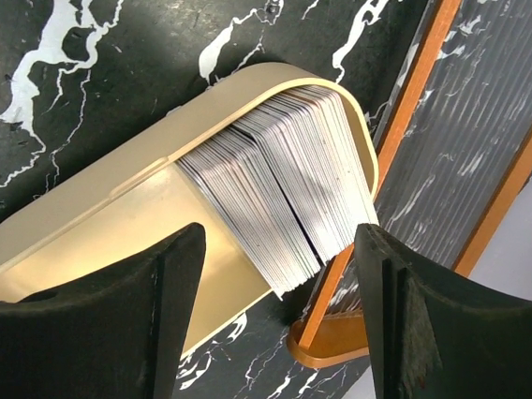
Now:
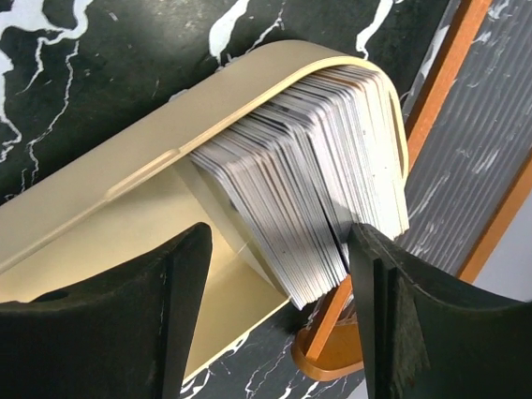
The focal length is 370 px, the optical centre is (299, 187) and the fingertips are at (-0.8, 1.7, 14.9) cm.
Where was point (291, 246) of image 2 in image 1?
[265, 240]
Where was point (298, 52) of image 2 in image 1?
[274, 73]
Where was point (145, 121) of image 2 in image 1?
[143, 134]
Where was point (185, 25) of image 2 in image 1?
[178, 53]
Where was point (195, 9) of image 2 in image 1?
[185, 40]
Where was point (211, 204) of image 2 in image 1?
[201, 205]
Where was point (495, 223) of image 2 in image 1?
[484, 223]
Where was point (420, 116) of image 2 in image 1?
[392, 125]
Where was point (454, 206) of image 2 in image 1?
[441, 207]
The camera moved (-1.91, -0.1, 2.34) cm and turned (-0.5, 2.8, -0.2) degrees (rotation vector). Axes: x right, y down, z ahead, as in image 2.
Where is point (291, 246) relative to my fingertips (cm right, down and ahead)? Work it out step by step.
In image 1: (265, 240)
Lens distortion: small
Without the rotation = (265, 240) rotated by (0.5, -2.8, 0.2) degrees = (247, 237)
Disparity in x = 247 - 291 = -44 px
Pixels from centre = 247 - 299 = -52 px
Depth = (focal length * move right - pixels from centre * move ahead) / disparity = (370 * (-1.91) - (-52) * 2.34) / (-44) = (-706.7 - (-121.68)) / (-44) = -585.02 / (-44) = 13.3 cm
Right of the camera = (x - centre x) * depth / focal length = (291 - 299) * 13.3 / 370 = -0.3 cm
Down from the camera = (y - centre y) * depth / focal length = (246 - 187) * 13.3 / 370 = 2.1 cm
From the fingertips = (right, down, depth) - fingertips = (-0.3, 2.1, 13.3) - (-0.8, 1.7, 14.9) = (0.5, 0.4, -1.6) cm
If I closed now, would that point be between the fingertips? yes
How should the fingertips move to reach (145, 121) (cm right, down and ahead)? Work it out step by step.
In image 1: (143, 134)
Lens distortion: small
Without the rotation = (143, 134) rotated by (0.5, -2.8, 0.2) degrees = (121, 129)
Disparity in x = 121 - 145 = -24 px
Pixels from centre = 121 - 299 = -178 px
Depth = (focal length * move right - pixels from centre * move ahead) / disparity = (370 * (-1.91) - (-178) * 2.34) / (-24) = (-706.7 - (-416.52)) / (-24) = -290.18 / (-24) = 12.1 cm
Right of the camera = (x - centre x) * depth / focal length = (145 - 299) * 12.1 / 370 = -5.0 cm
Down from the camera = (y - centre y) * depth / focal length = (121 - 187) * 12.1 / 370 = -2.2 cm
From the fingertips = (right, down, depth) - fingertips = (-5.0, -2.2, 12.1) - (-0.8, 1.7, 14.9) = (-4.2, -3.9, -2.8) cm
If I closed now, would that point be between the fingertips? no
